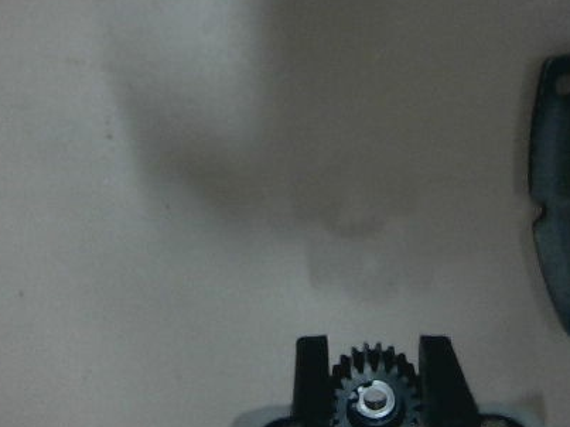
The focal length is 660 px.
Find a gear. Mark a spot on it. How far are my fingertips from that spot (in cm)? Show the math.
Where the fingertips would meet: at (372, 377), depth ≈ 16.0 cm
Gear: at (376, 383), depth ≈ 14.1 cm
Ahead = object depth − fingertip depth = 14.1 − 16.0 = -1.9 cm
Right of the fingertips ≈ -0.1 cm
Down from the fingertips ≈ -0.5 cm
Distance = √(ahead² + right² + down²) = √((-1.9)² + (-0.1)² + (-0.5)²) = 2.0 cm
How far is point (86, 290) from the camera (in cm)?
19.8
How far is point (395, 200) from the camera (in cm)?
19.5
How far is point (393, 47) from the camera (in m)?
0.183
